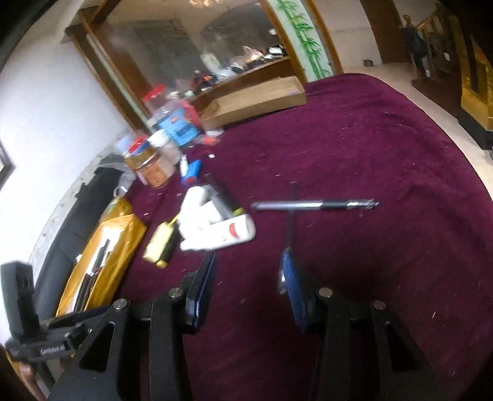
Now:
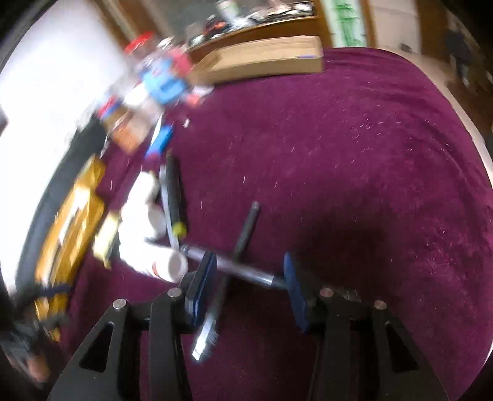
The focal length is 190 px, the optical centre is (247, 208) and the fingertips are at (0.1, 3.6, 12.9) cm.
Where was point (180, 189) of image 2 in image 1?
[226, 193]
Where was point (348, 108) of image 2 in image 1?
[333, 121]
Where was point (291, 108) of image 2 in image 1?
[292, 131]
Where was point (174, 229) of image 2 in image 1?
[234, 212]
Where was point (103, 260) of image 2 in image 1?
[155, 262]
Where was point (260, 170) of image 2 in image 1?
[287, 168]
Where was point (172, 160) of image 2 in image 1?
[212, 177]
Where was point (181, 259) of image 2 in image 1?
[251, 224]
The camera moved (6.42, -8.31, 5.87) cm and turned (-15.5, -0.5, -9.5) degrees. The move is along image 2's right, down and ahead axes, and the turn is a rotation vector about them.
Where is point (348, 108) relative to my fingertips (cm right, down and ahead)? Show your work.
In image 1: (333, 121)
Lens distortion: too large to triangulate
Depth by eye ≈ 20.0 cm
Right of the camera ≈ 13.4 cm
Down from the camera ≈ -13.2 cm
Offset = (right, down, depth) - fingertips = (13.4, -13.2, 20.0) - (0.1, 3.6, 12.9) = (13.3, -16.8, 7.1) cm
Would closing now pinch that exact spot? no
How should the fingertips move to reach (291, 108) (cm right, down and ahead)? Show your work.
In image 1: (292, 131)
Lens distortion: too large to triangulate
Depth by eye ≈ 23.6 cm
Right of the camera ≈ 6.1 cm
Down from the camera ≈ -14.0 cm
Offset = (right, down, depth) - fingertips = (6.1, -14.0, 23.6) - (0.1, 3.6, 12.9) = (6.0, -17.6, 10.7) cm
Would closing now pinch that exact spot? no
